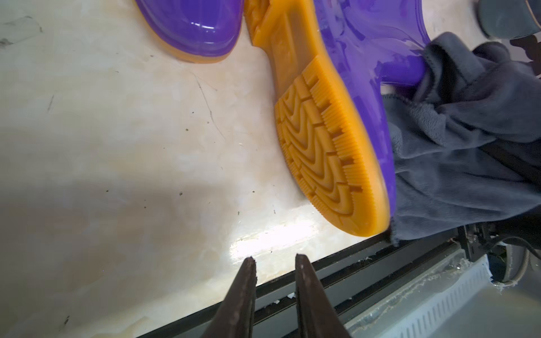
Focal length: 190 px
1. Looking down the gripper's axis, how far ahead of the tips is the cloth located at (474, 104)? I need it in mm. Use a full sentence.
Measured along the approach axis, the fingertips are short of the cloth located at (474, 104) by 121mm.
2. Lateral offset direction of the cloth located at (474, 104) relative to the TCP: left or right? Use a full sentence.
With respect to the fingers, the cloth located at (474, 104) is located on the right.
